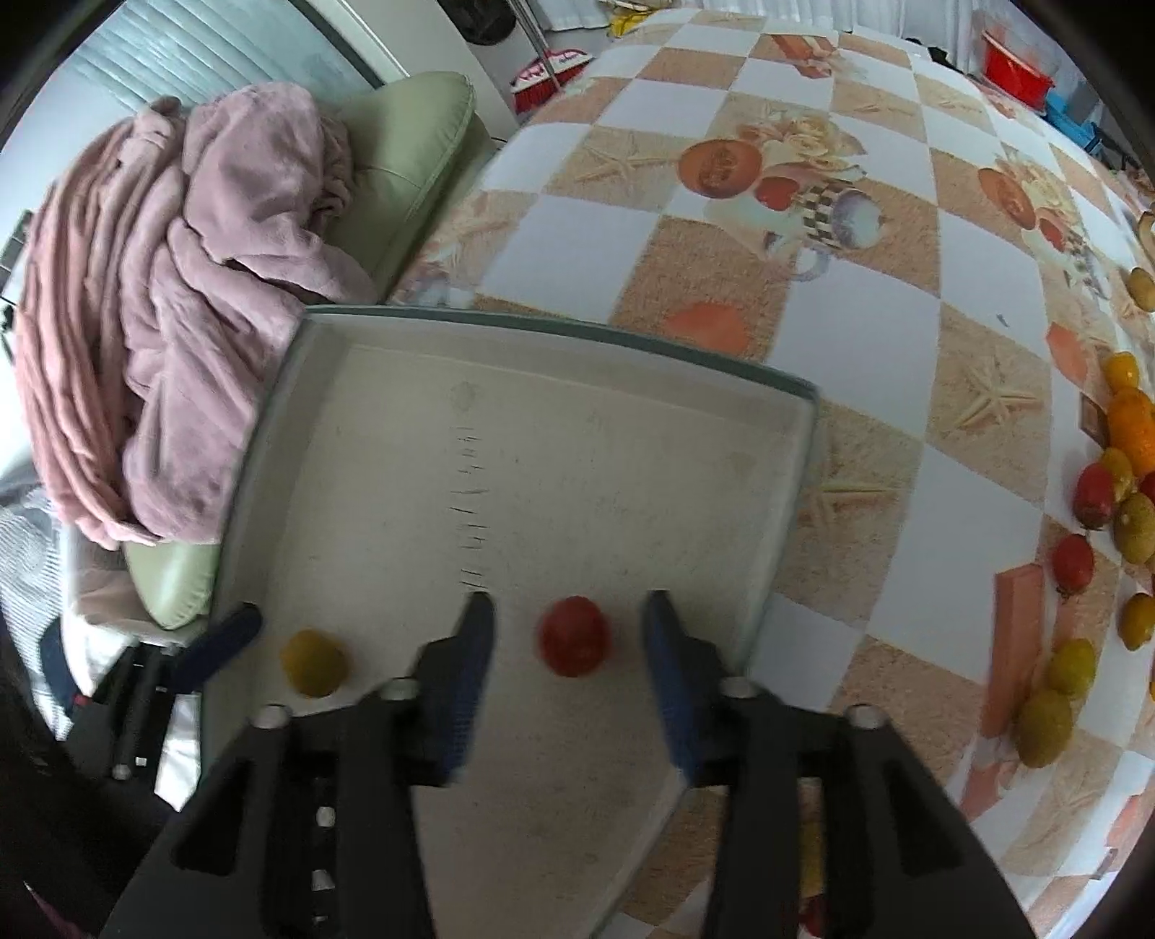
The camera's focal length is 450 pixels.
Question: Does the red fruit fit in 4.4 centimetres of space side to side? Yes or no?
Answer: yes

Question: How far from the camera would you say the table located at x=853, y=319 is? [centimetres]
Answer: It's 12.8 centimetres away.

Question: What's the z-distance of the red fruit from the camera? [centimetres]
Answer: Around 12.2 centimetres.

